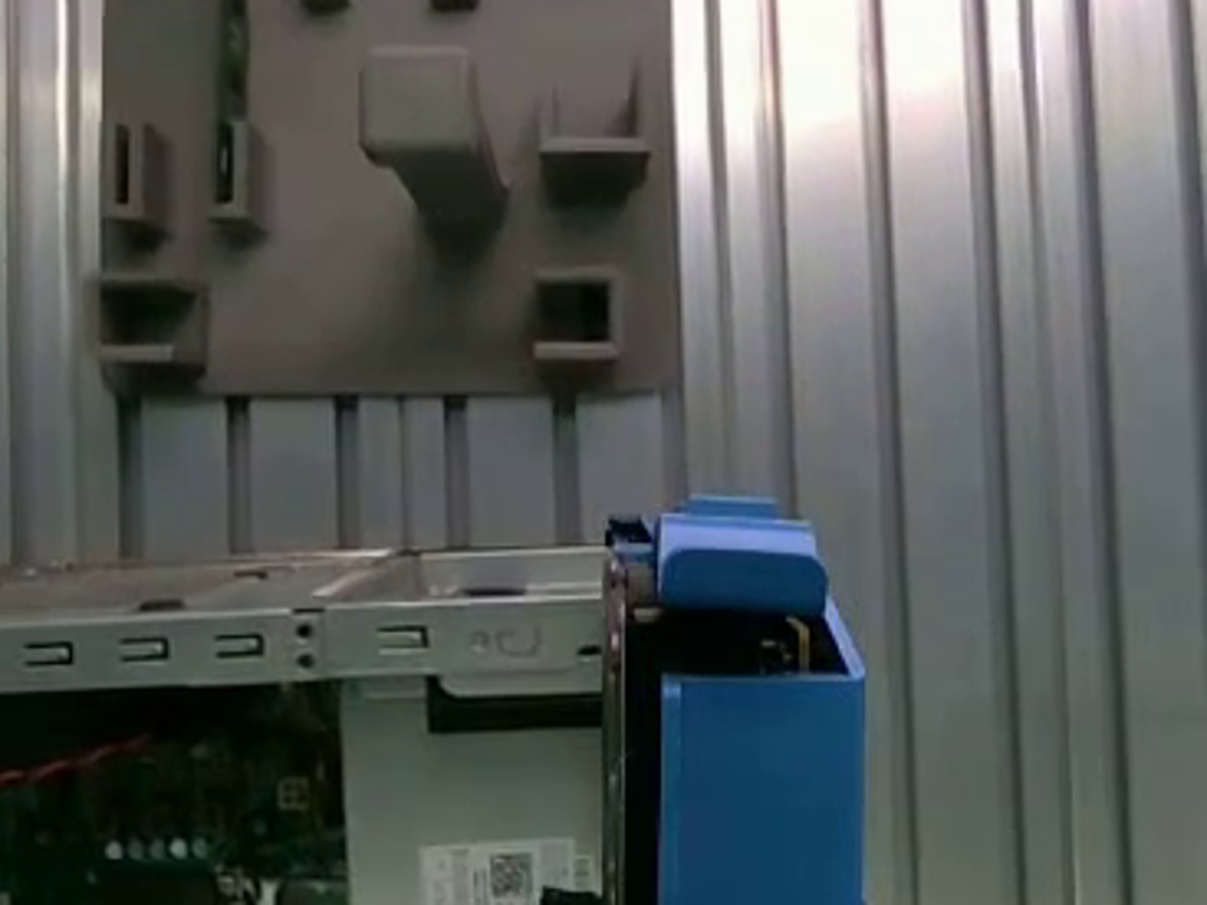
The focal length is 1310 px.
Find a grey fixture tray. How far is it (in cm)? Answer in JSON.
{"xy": [389, 21], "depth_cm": 47.1}
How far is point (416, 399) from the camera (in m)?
0.471
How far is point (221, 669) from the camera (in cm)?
29.9
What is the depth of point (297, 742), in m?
0.449
